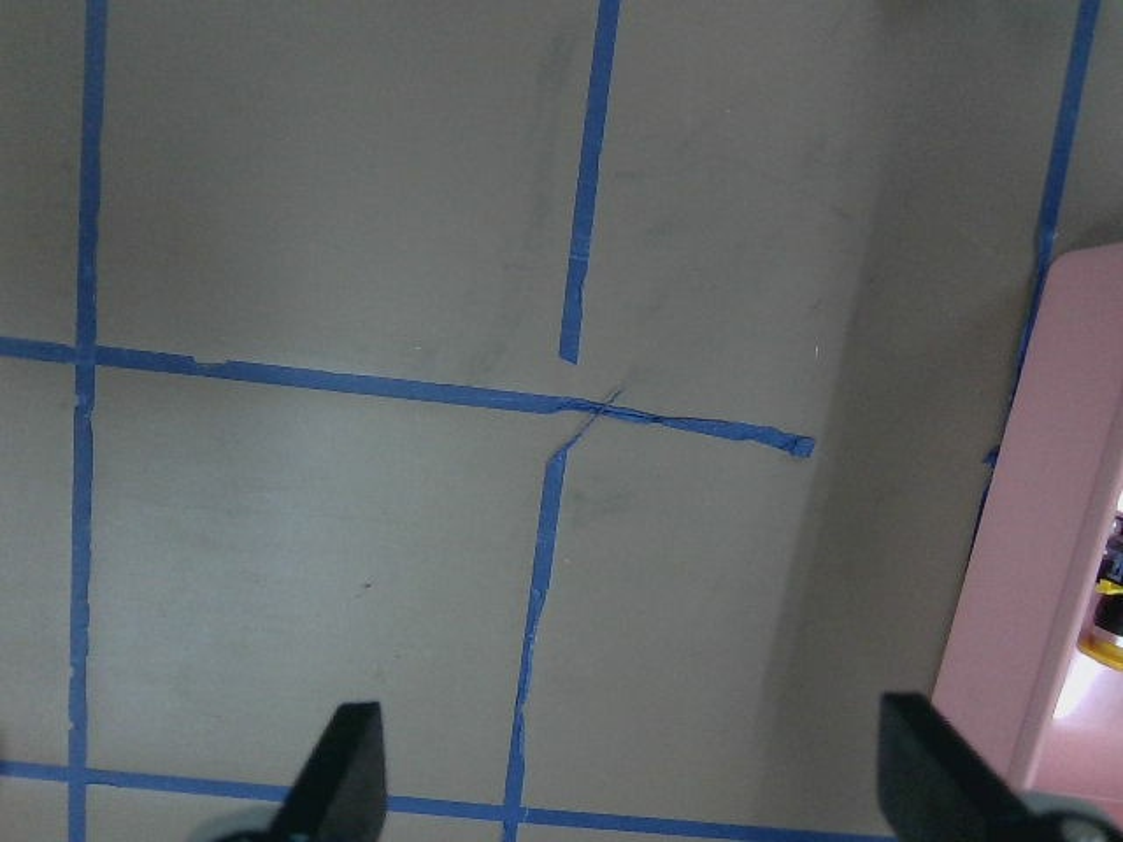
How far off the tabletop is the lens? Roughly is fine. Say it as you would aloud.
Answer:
Forty-two centimetres.
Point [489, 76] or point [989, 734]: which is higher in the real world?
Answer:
Point [989, 734].
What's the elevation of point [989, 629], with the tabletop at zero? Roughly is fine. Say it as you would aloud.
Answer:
Four centimetres.
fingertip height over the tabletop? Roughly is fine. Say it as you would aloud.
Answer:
Twenty-seven centimetres.
